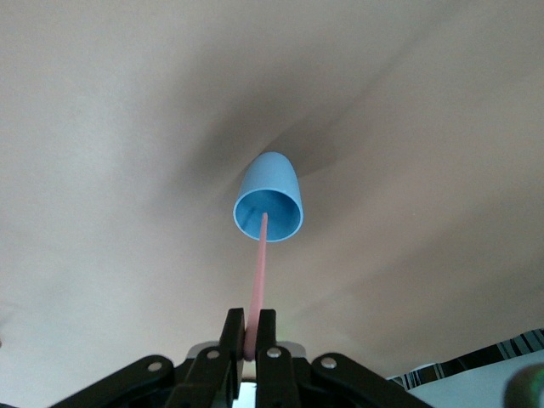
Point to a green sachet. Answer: This image doesn't seem to have a green sachet in it.
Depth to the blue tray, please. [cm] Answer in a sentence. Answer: I can't tell, because I don't see any blue tray.
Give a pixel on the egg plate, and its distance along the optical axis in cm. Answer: I don't see any egg plate in this image.
